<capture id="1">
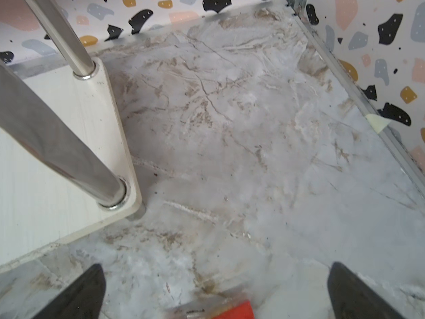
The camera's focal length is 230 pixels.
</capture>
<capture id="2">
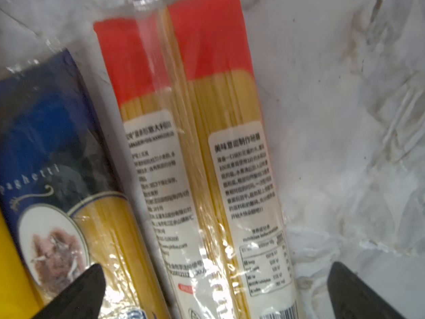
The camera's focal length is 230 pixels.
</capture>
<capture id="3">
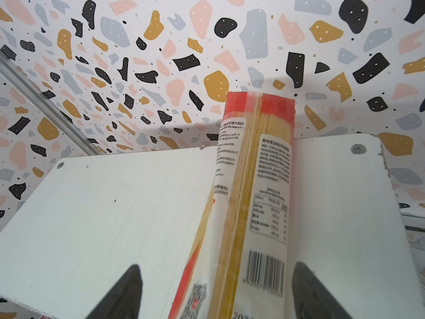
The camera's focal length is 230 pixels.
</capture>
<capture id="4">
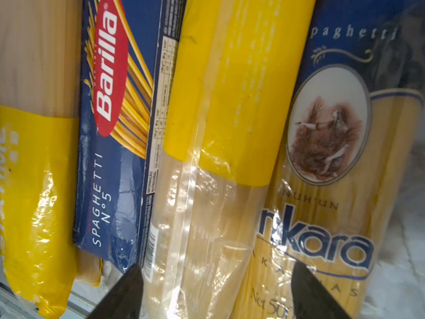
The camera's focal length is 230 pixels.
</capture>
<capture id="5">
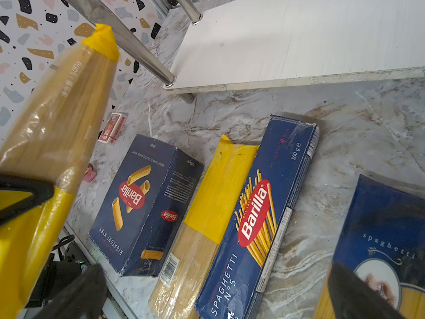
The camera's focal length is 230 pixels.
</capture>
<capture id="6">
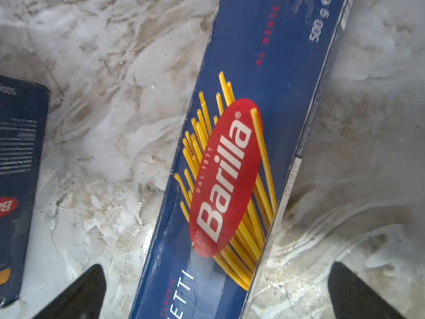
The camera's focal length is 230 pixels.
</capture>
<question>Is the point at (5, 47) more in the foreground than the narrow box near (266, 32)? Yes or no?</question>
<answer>No.</answer>
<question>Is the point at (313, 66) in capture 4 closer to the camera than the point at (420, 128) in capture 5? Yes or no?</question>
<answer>Yes.</answer>
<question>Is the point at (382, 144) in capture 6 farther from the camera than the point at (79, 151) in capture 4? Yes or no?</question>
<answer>No.</answer>
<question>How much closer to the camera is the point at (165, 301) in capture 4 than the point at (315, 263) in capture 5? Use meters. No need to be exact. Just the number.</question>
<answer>0.11</answer>
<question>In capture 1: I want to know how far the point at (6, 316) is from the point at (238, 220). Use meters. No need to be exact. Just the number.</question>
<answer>0.25</answer>
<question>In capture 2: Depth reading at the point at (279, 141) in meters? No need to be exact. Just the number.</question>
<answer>0.15</answer>
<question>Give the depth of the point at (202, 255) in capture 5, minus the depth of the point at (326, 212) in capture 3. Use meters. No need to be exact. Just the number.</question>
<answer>0.14</answer>
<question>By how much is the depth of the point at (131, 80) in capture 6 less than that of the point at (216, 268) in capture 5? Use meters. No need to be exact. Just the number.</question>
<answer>0.12</answer>
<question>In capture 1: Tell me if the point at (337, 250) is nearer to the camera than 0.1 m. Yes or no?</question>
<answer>No.</answer>
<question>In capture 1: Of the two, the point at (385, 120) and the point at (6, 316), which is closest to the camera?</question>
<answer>point at (6, 316)</answer>
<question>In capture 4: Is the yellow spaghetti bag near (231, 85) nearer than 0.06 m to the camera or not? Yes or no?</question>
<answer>No.</answer>
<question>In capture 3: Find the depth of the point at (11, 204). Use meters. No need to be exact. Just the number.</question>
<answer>0.66</answer>
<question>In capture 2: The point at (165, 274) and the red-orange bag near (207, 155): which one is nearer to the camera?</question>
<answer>red-orange bag near (207, 155)</answer>
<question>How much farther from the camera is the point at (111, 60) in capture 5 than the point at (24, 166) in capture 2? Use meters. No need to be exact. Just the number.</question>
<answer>0.09</answer>
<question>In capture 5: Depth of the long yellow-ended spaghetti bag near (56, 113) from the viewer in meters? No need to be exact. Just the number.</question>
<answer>0.20</answer>
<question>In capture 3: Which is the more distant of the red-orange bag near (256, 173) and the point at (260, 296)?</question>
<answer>red-orange bag near (256, 173)</answer>
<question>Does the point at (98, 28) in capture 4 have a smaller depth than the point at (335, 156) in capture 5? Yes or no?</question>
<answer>Yes.</answer>
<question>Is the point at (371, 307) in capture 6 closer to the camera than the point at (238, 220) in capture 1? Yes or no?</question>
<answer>Yes.</answer>
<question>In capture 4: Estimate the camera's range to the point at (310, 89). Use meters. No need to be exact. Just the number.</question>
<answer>0.11</answer>
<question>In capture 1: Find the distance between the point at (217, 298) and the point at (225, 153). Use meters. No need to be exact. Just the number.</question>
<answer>0.15</answer>
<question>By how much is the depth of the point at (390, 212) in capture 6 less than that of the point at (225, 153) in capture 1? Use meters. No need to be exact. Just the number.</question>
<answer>0.17</answer>
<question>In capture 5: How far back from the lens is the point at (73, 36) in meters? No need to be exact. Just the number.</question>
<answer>0.65</answer>
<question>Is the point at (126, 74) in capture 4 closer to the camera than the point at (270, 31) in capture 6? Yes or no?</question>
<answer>No.</answer>
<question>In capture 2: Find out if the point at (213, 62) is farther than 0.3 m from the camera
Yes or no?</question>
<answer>No.</answer>
